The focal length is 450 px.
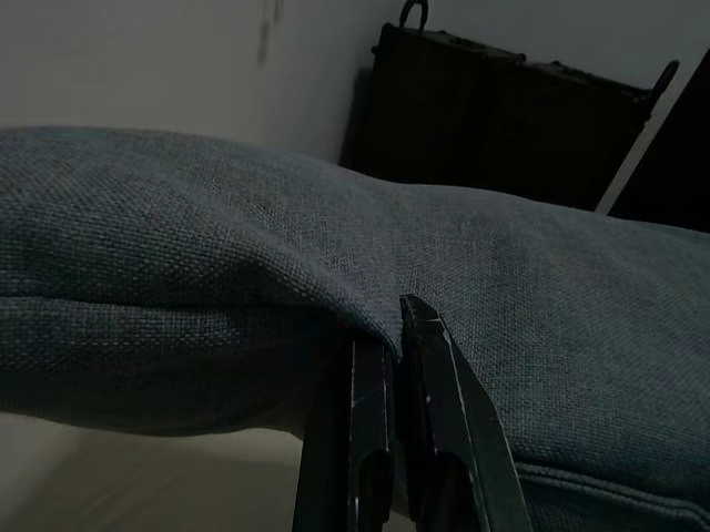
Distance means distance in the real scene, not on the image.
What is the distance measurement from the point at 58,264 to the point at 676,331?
14.4cm

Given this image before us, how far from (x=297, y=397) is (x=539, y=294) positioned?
0.069 meters

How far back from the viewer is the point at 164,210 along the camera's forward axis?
75 millimetres

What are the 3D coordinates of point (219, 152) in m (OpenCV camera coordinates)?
(-0.033, -0.027, 0.109)

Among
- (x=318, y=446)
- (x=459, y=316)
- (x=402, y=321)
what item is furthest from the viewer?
(x=459, y=316)

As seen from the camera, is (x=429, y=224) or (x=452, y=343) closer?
(x=452, y=343)

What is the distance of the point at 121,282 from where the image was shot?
0.236 ft

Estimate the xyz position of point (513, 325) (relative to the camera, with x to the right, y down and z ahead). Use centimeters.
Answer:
(3.9, 1.6, 11.4)

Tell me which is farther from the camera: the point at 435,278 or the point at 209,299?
the point at 435,278

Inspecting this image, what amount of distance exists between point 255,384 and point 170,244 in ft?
0.127

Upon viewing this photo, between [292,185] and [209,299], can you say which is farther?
[292,185]

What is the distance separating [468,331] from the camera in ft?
0.368

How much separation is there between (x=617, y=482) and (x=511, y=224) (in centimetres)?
8.0

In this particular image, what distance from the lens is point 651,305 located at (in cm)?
12.9

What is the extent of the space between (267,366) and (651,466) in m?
0.084

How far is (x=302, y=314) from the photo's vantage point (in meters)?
0.082

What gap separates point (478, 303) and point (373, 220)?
1.38 inches

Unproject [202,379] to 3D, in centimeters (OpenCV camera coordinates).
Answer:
(-3.0, 2.3, 8.9)

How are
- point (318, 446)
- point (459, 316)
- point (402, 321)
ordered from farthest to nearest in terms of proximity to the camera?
point (459, 316), point (402, 321), point (318, 446)

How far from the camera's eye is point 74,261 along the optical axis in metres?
0.071

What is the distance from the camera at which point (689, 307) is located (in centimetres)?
13.4

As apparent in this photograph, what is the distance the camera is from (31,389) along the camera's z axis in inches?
3.00

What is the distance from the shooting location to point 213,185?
0.302ft
